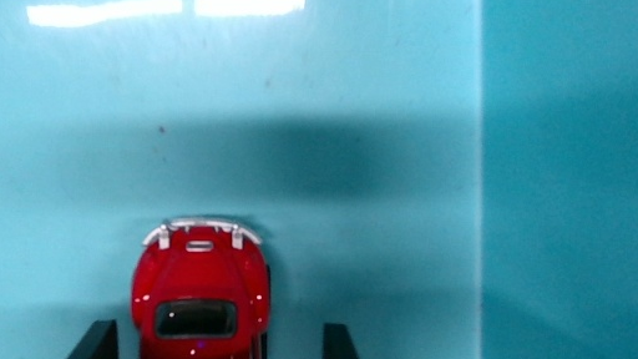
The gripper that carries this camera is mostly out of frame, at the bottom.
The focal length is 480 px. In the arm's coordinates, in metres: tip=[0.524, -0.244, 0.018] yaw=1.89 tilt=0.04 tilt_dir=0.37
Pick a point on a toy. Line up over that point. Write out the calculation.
Toy: pixel (198, 348)
Where the gripper would land: (223, 345)
Gap right in the image ≈ -0.006 m
Gap up in the image ≈ 0.014 m
Image right, in the arm's axes = (cos(yaw), sin(yaw)) = (cos(1.89), sin(1.89)) = (-0.314, 0.949)
Image up, in the arm's axes = (-sin(yaw), cos(yaw)) = (-0.949, -0.314)
Move = gap right × image right + gap up × image up = -0.006 × (-0.314, 0.949) + 0.014 × (-0.949, -0.314) = (-0.011, -0.010) m
Target = tip + move = (0.524, -0.244) + (-0.011, -0.010) = (0.513, -0.254) m
Distance to move = √((-0.011)² + (-0.010)²) = 0.015 m
Lined up before moving (within 0.02 m)? 0.015 < 0.02, so yes
